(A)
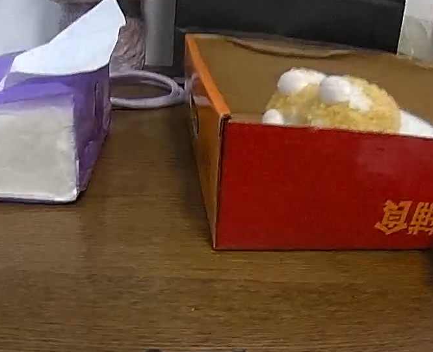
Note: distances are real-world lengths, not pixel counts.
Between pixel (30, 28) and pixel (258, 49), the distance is 14.2 inches.
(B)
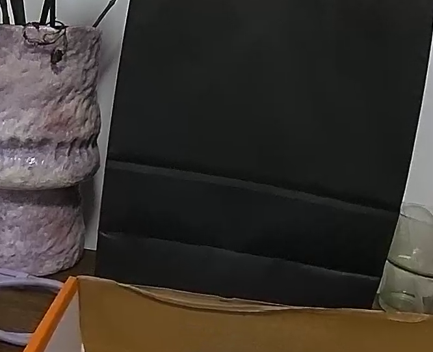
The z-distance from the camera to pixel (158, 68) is 15.3 inches.
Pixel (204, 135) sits 15.7 inches from the camera.
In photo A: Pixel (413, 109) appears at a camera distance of 18.4 inches.
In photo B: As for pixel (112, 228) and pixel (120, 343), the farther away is pixel (112, 228).
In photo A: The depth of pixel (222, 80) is 17.0 inches.
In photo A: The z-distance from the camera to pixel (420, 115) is 18.5 inches.
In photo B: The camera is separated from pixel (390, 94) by 14.7 inches.
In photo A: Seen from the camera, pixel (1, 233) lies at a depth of 9.7 inches.
